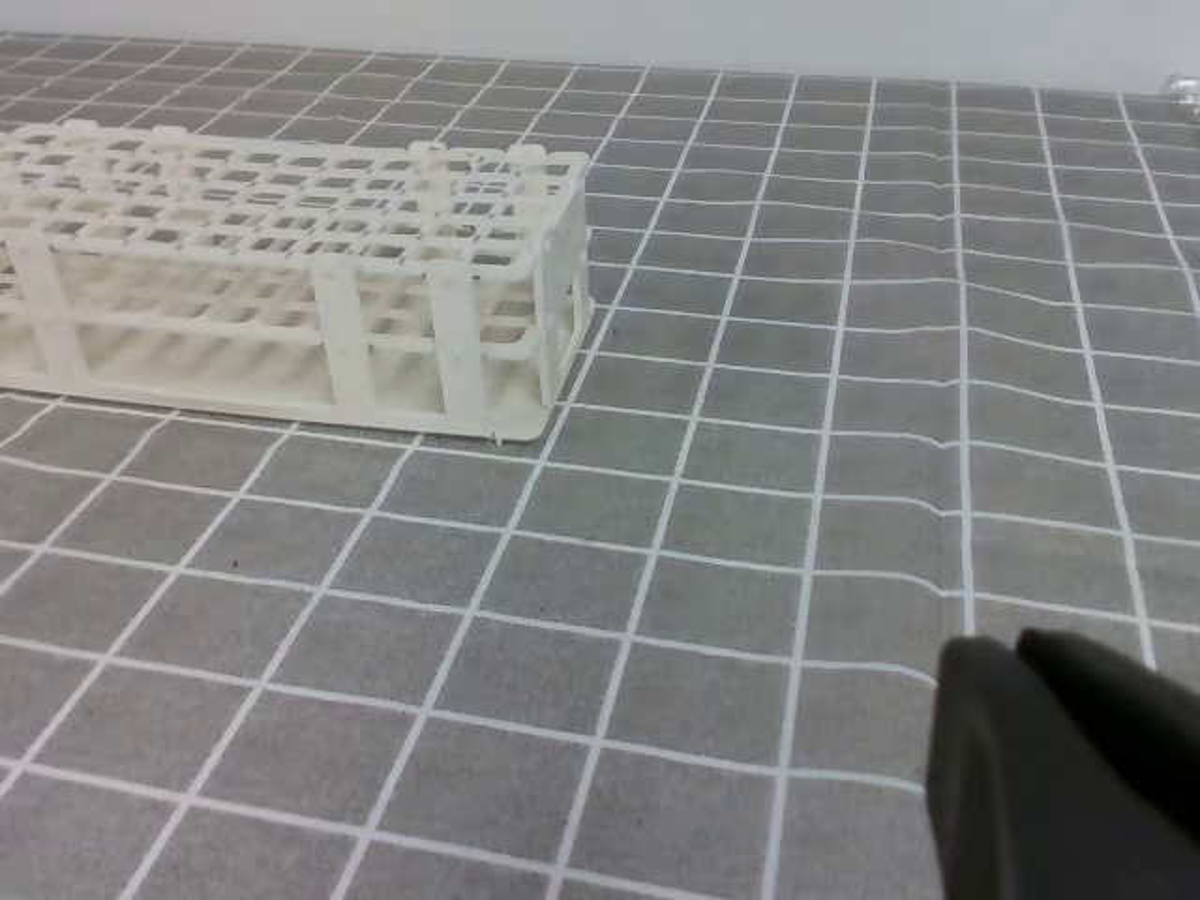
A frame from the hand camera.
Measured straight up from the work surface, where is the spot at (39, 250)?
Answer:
0.063 m
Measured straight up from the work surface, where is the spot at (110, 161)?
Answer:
0.061 m
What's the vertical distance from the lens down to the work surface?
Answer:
0.230 m
